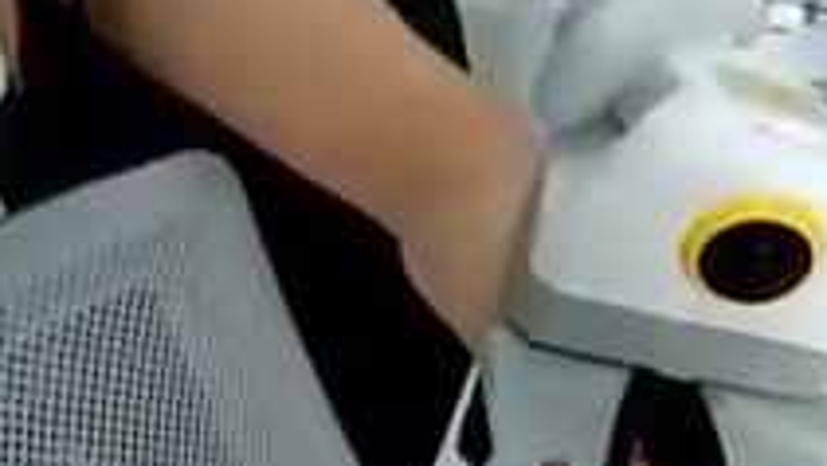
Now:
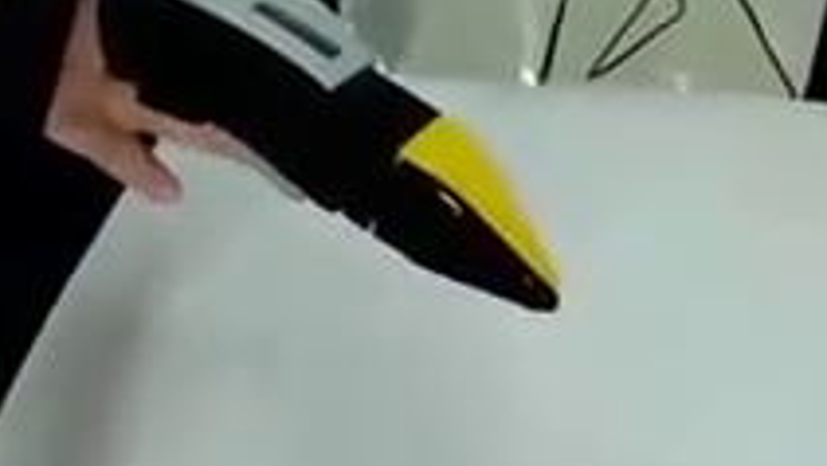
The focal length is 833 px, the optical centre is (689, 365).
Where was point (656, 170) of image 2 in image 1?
out of view
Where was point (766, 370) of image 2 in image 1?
out of view
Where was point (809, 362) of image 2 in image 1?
out of view
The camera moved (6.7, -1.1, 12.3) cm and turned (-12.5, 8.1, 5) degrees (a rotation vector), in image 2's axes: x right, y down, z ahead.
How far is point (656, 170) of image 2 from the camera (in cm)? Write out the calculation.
Match in image 1: out of view, so can't triangulate
Depth by eye ≈ 40.4 cm
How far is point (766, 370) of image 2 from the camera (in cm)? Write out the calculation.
Match in image 1: out of view, so can't triangulate
Depth by eye ≈ 29.3 cm
